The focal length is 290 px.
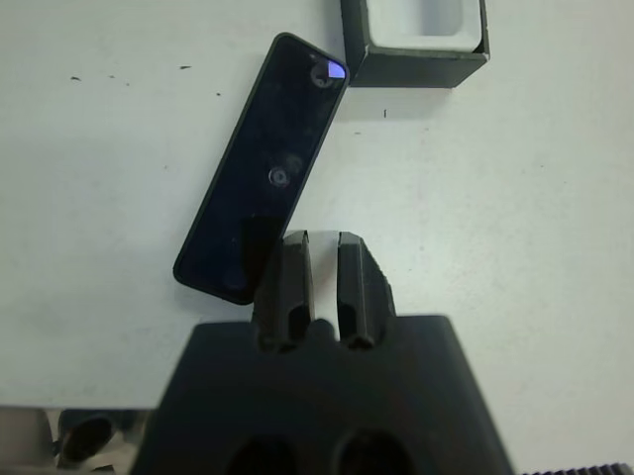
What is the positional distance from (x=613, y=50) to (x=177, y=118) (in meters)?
0.215

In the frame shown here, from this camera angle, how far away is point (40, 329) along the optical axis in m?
0.100

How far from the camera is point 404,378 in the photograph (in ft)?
0.169

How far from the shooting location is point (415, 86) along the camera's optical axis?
0.122 meters

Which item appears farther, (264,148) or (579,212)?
(579,212)

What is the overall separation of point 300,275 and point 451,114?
0.330 feet

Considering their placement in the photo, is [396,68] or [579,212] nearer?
[396,68]

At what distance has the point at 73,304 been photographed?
0.335 ft

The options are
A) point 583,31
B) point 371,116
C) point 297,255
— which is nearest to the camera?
point 297,255

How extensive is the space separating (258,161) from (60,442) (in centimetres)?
12.2

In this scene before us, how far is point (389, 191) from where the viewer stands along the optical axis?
123mm

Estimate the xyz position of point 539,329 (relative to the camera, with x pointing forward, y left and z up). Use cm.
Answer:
(14.1, -10.2, -3.6)

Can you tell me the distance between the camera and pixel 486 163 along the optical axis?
132 mm

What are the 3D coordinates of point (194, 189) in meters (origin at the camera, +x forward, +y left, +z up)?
(0.108, 0.049, 0.024)

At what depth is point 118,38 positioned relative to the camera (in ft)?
0.332

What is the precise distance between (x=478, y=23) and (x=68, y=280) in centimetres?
17.0

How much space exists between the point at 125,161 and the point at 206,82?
0.134 feet

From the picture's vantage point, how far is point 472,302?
0.133 metres

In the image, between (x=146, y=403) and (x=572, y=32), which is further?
(x=572, y=32)

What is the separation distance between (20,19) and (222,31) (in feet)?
0.232

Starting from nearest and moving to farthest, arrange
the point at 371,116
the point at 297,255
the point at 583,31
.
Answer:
the point at 297,255 → the point at 371,116 → the point at 583,31

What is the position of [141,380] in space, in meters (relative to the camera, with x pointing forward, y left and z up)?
(0.107, 0.068, -0.047)

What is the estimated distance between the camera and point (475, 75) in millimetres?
130
